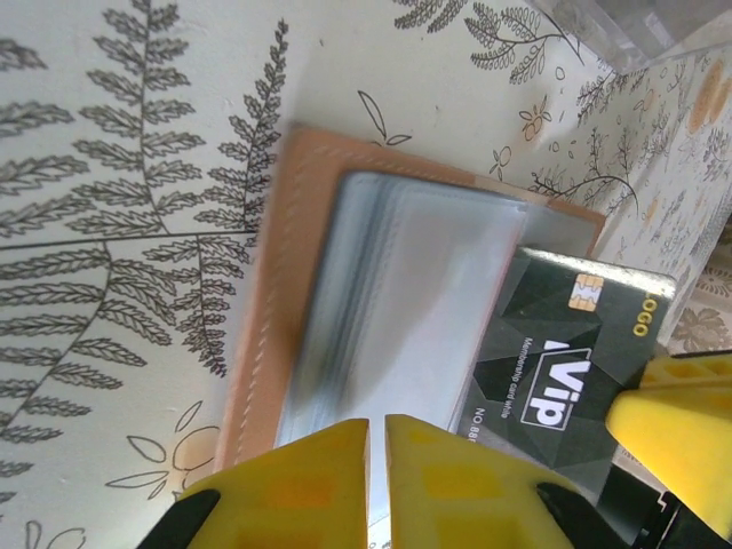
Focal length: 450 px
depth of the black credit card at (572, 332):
131 mm
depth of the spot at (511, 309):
130 mm
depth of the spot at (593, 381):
137 mm
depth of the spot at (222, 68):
63 mm
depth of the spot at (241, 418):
91 mm
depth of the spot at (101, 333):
66 mm
